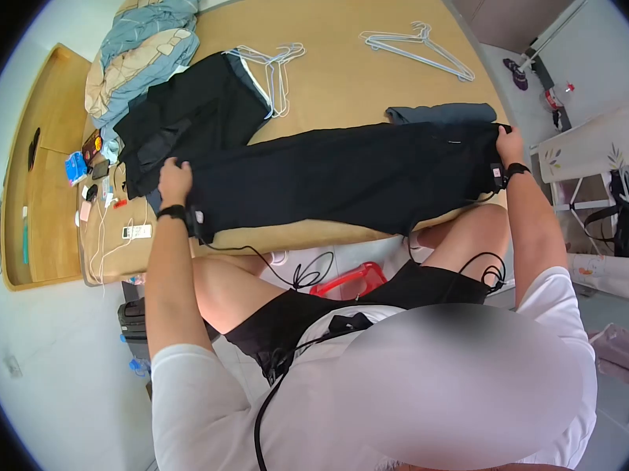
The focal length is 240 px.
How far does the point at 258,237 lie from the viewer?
2.179ft

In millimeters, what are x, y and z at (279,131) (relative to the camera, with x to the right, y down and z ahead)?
(-101, -293, 632)

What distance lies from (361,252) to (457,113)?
67.8 cm

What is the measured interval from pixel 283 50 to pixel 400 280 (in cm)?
81.3

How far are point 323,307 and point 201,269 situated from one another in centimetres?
31.3

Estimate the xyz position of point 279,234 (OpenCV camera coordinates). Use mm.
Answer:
(-98, -2, 662)

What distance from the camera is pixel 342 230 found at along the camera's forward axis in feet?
2.097

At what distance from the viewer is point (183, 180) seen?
0.472m

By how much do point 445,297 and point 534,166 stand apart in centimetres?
114.5

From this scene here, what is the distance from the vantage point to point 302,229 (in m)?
0.650

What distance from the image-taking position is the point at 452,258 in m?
0.507

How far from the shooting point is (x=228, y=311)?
51.6 centimetres

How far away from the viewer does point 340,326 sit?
44.7 cm

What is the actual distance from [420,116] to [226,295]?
68.6 centimetres

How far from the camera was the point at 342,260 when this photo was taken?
105.1cm

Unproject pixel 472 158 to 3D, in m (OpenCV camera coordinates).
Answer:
(0.416, -0.210, 0.517)

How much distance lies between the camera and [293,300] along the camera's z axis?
0.570 metres

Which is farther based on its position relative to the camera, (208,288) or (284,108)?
(284,108)

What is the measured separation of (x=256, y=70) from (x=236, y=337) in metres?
0.791
